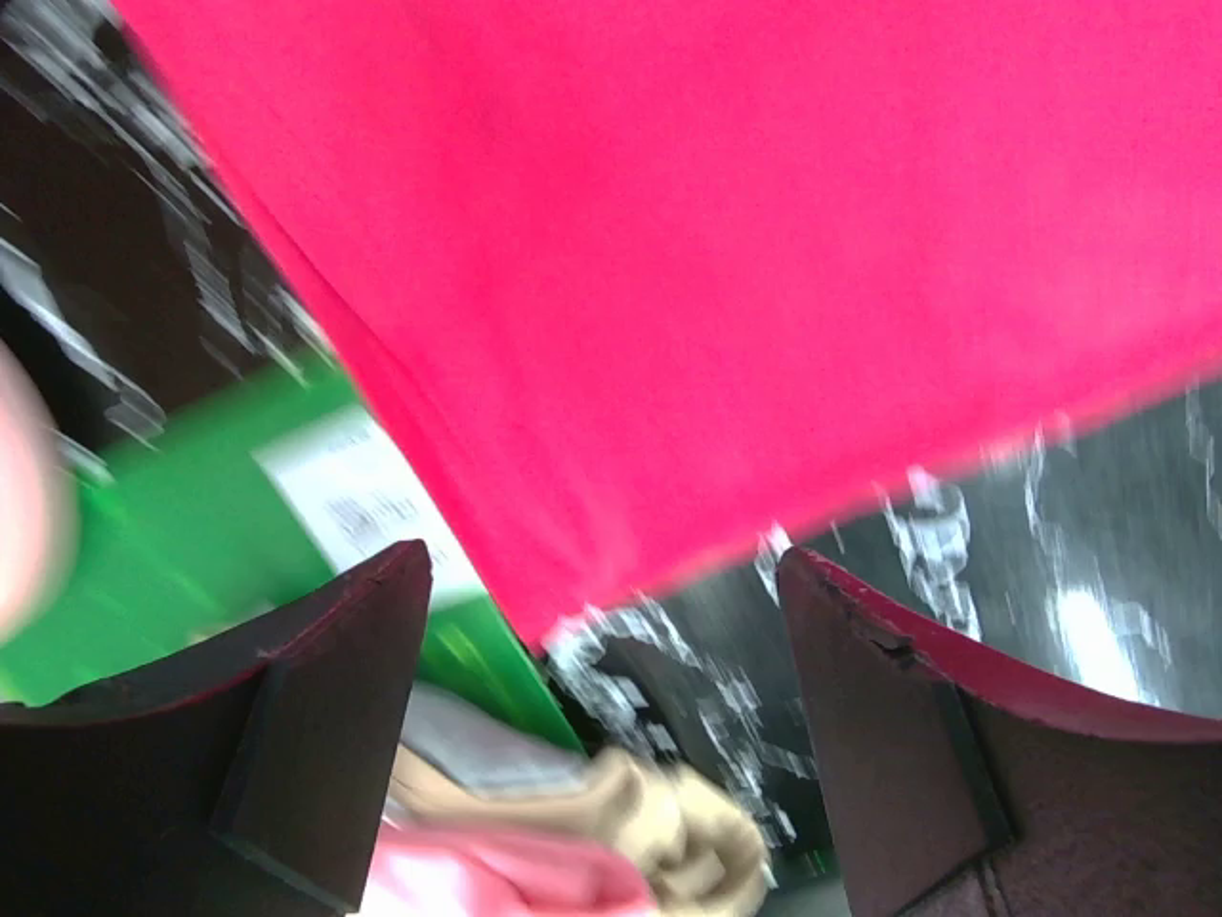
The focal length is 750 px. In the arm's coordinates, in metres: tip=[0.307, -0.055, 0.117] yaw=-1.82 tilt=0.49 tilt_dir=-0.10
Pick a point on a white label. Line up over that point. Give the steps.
White label: pixel (367, 493)
Where the gripper would land: (634, 402)
Error right in the image ≈ -0.092 m
Error up in the image ≈ -0.035 m
Image right, in the arm's axes = (cos(yaw), sin(yaw)) = (cos(-1.82), sin(-1.82)) = (-0.247, -0.969)
Image up, in the arm's axes = (-sin(yaw), cos(yaw)) = (0.969, -0.247)
Move = error right × image right + error up × image up = -0.092 × (-0.247, -0.969) + (-0.035) × (0.969, -0.247) = (-0.011, 0.098) m
Goal = tip + move = (0.307, -0.055) + (-0.011, 0.098) = (0.296, 0.043) m
Distance to move = √((-0.011)² + 0.098²) = 0.099 m
Already lined up (within 0.02 m)? 0.099 ≥ 0.02, so no
